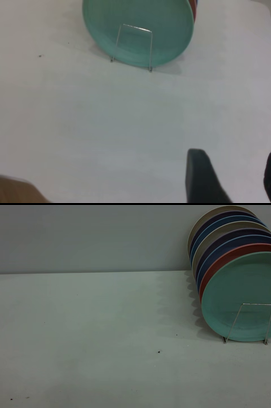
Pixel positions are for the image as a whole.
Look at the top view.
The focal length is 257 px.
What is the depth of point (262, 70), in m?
0.570
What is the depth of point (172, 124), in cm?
47.9
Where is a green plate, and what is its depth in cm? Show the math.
Position in the image: (140, 17)
Endpoints: (91, 35), (191, 35)
Size in pixels = 191 − 91 = 100 px
Real size ≈ 20.1 cm
Depth = focal length × real size ÷ size in pixels = 257 × 20.1 ÷ 100 = 51.7 cm
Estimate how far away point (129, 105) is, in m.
0.491
